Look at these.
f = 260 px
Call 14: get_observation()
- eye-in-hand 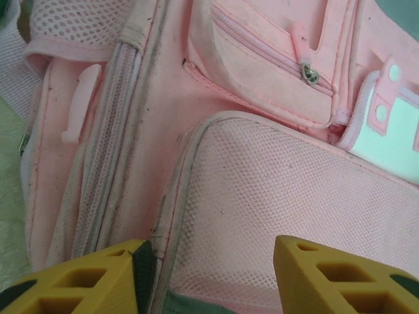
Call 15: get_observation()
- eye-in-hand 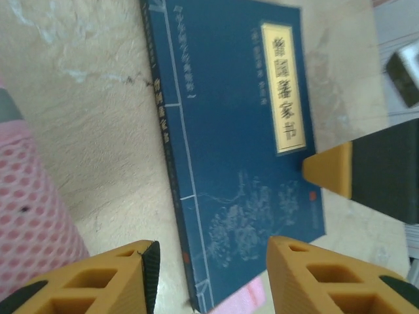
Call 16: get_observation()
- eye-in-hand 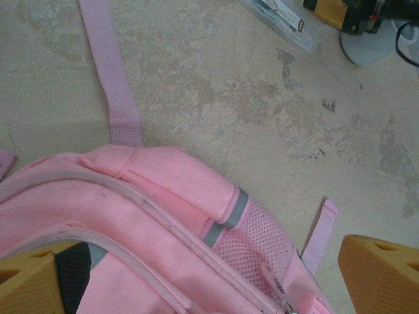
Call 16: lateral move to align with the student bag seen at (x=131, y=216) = left 4.5 cm
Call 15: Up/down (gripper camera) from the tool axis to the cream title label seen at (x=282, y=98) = up
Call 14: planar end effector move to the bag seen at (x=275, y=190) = right 3.3 cm, then up 0.0 cm
